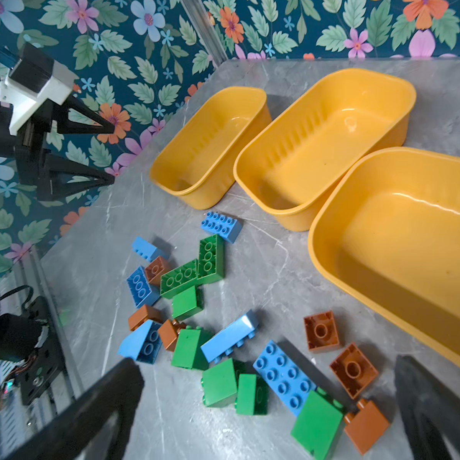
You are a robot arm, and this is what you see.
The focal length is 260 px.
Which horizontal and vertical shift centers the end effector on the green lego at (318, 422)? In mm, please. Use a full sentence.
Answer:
Aiming the tool tip at the green lego at (318, 422) without moving forward requires 47 millimetres right and 152 millimetres down.
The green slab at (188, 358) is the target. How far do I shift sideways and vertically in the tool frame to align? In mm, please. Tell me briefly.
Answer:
Move 84 millimetres left and 178 millimetres down.
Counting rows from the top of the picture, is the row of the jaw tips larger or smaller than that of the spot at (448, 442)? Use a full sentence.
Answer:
The row number is smaller for the jaw tips.
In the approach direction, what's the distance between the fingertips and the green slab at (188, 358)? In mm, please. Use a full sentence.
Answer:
The fingertips would draw level with the green slab at (188, 358) after a forward move of 137 millimetres.
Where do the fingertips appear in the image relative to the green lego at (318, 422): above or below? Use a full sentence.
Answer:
The fingertips appear above the green lego at (318, 422) in the image.
